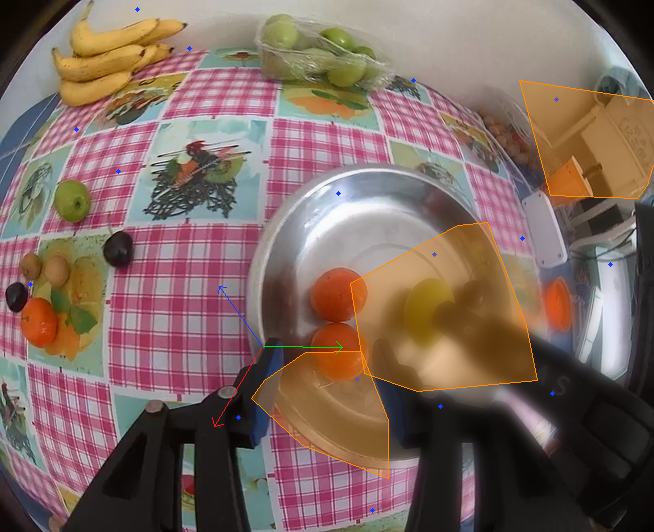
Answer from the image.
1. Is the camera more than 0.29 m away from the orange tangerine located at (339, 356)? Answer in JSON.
{"result": false}
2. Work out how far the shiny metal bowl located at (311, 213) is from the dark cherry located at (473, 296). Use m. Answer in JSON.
{"result_m": 0.159}
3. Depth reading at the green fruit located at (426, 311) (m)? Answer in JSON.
{"result_m": 0.164}
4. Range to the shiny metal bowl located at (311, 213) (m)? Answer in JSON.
{"result_m": 0.175}
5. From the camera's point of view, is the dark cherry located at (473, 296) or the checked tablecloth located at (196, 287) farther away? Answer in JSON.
{"result": "dark cherry"}
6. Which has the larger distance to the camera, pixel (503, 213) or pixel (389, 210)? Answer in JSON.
{"result": "pixel (503, 213)"}
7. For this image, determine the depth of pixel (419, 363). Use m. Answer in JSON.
{"result_m": 0.190}
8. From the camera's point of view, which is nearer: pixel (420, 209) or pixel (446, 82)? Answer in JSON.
{"result": "pixel (420, 209)"}
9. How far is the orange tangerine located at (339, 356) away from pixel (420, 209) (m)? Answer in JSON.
{"result_m": 0.157}
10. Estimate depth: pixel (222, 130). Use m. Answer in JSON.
{"result_m": 0.196}
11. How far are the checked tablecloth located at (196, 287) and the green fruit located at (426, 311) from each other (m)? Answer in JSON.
{"result_m": 0.161}
